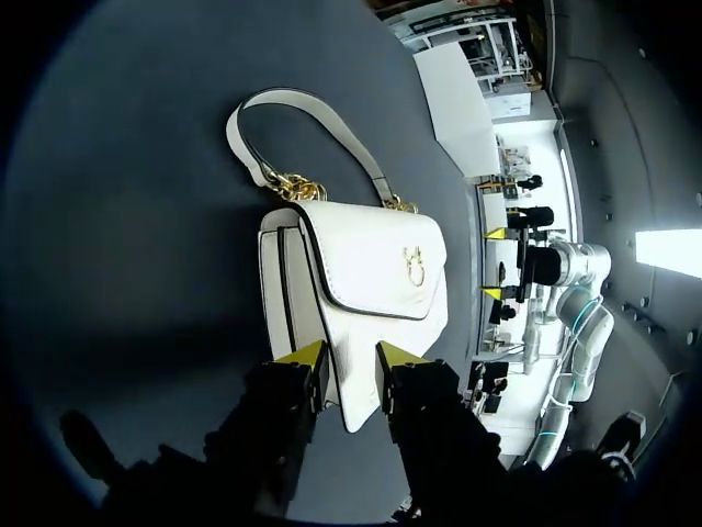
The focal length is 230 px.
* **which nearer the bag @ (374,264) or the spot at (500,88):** bag @ (374,264)
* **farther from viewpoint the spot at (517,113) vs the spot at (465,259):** spot at (517,113)
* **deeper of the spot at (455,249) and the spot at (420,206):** spot at (455,249)
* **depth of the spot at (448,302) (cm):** 49
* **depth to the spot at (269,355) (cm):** 15
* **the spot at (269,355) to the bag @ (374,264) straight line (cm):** 10
